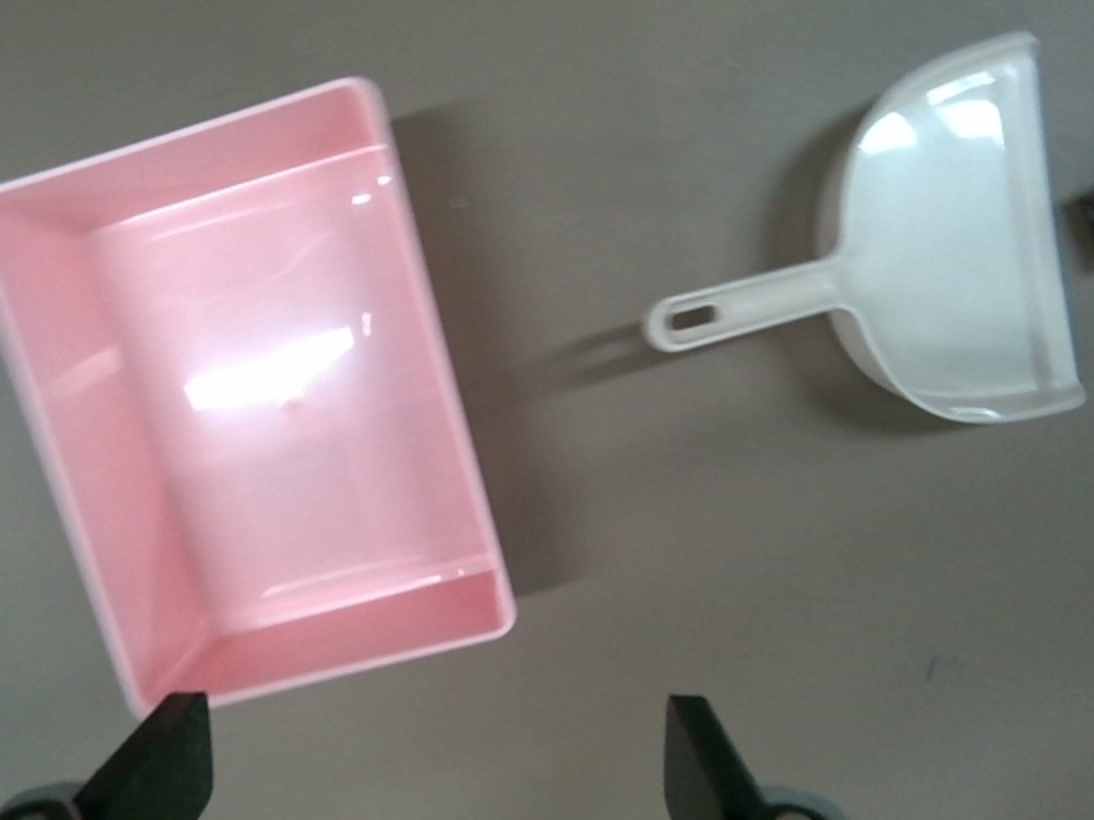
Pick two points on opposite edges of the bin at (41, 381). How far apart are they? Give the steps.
Actual size ≈ 32.2 cm
Edge pixels: (161, 139), (328, 676)
Size in pixels = √((328 − 161)² + (676 − 139)²) = 562 px
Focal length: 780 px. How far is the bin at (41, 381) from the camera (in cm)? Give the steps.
Distance = focal length × actual size ÷ size in pixels = 780 × 32.2 ÷ 562 = 44.7 cm
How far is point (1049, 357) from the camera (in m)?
0.517
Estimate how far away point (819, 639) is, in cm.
55.2
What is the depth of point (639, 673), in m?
0.559
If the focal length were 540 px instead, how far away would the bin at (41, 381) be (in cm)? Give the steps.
Distance = focal length × actual size ÷ size in pixels = 540 × 32.2 ÷ 562 = 30.9 cm
